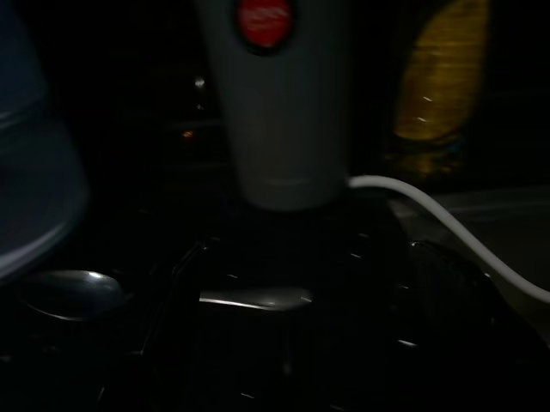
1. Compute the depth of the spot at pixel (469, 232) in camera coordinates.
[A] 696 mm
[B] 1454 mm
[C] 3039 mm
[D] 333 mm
D
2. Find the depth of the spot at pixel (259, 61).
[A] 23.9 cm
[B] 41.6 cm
A
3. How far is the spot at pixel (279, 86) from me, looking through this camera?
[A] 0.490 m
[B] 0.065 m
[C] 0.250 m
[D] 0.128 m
C
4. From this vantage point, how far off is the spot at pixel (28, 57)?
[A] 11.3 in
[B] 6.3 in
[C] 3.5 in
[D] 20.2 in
A
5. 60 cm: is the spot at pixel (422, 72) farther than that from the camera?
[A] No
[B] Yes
A
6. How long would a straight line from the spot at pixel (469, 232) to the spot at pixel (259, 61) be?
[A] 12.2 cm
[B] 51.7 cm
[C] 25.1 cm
C
